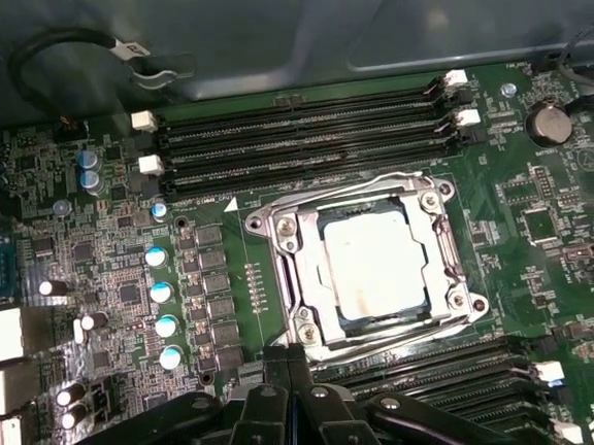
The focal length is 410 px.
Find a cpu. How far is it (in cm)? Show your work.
Position in the image: (372, 261)
Opposite edges: (366, 213), (389, 313)
Size in pixels = √((389 − 366)² + (313 − 213)²) = 103 px
Actual size ≈ 4.4 cm
Depth = focal length × actual size / size in pixels = 410 × 4.4 / 103 = 17.5 cm
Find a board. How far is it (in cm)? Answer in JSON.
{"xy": [512, 230], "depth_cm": 19.8}
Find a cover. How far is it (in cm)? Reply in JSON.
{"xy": [290, 249], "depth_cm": 18.1}
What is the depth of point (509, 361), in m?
0.180
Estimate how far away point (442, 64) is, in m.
0.209
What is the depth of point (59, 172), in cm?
18.1
